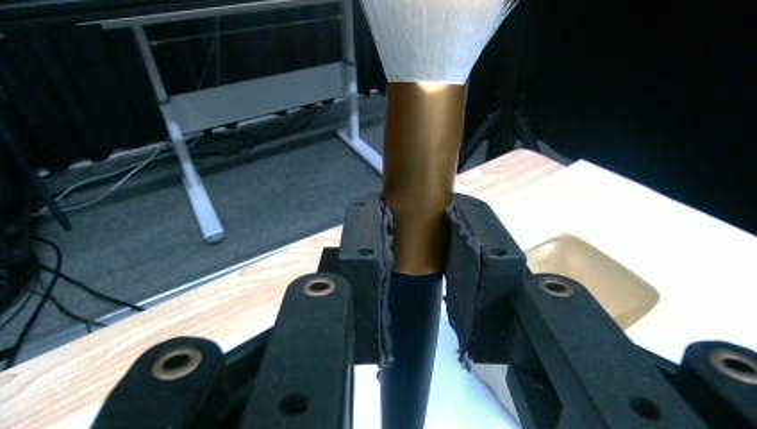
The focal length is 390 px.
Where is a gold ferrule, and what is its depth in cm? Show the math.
Position in the image: (422, 243)
Edges: (413, 274), (427, 85)
Size in pixels = sqrt((427 - 413)^2 + (274 - 85)^2) = 190 px
Physical size ≈ 4.6 cm
Depth = focal length * physical size / size in pixels = 390 * 4.6 / 190 = 9.4 cm
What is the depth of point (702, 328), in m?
0.338
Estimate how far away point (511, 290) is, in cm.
7.4
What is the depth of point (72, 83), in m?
1.606
